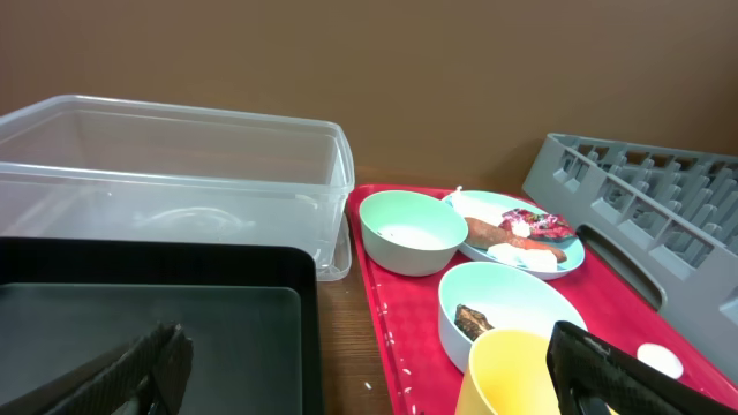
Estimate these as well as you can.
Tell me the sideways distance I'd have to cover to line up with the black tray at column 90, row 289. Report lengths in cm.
Roughly 23.0 cm left.

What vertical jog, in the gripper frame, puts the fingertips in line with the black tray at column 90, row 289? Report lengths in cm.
Go 12.3 cm down.

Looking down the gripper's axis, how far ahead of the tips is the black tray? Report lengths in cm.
Approx. 17.4 cm.

